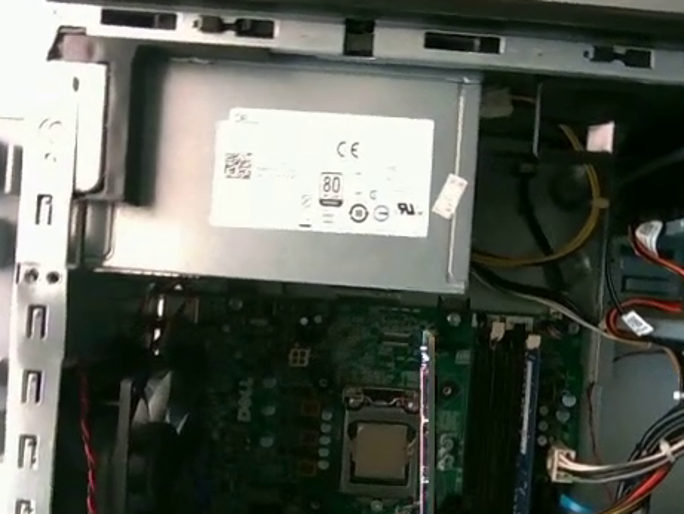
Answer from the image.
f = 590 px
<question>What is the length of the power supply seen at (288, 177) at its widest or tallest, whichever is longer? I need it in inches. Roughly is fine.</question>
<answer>~5 inches</answer>
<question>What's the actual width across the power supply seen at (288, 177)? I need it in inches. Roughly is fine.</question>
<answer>~3 inches</answer>
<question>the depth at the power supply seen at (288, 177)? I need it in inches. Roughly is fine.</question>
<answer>~8 inches</answer>
